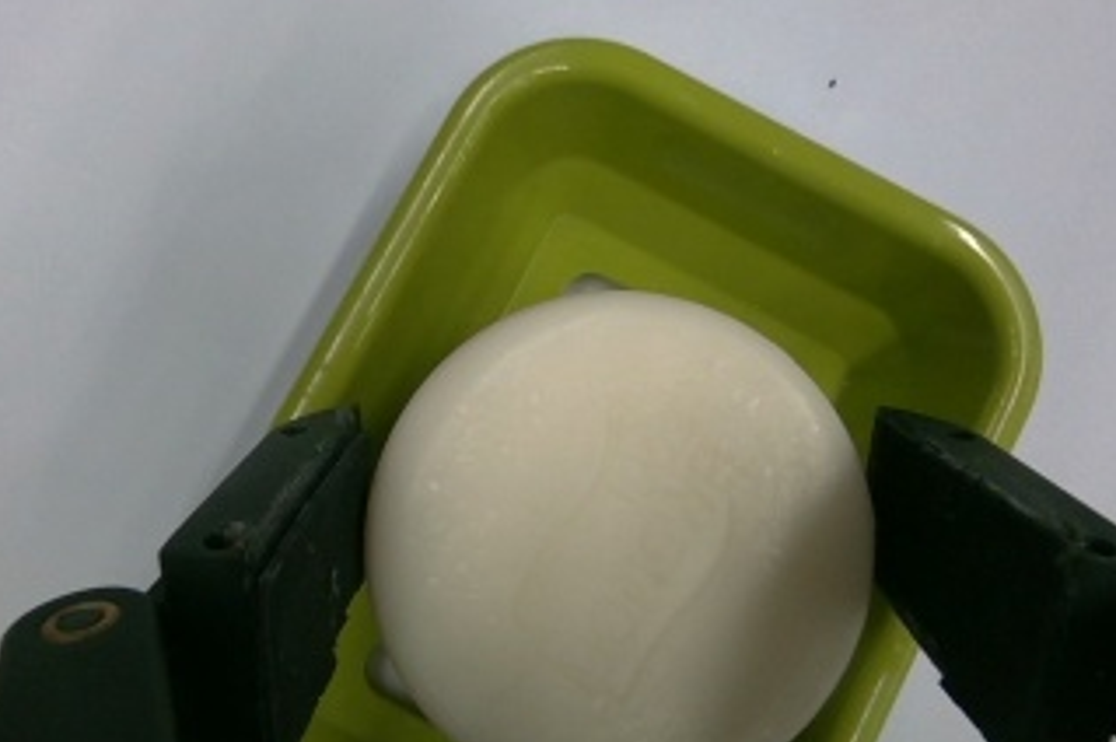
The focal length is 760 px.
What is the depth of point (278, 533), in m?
0.069
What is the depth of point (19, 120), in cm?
14.5
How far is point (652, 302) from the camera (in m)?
0.081
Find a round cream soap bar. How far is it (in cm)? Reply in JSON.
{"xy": [624, 519], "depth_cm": 7.7}
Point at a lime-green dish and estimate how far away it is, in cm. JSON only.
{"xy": [603, 173], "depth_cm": 13.0}
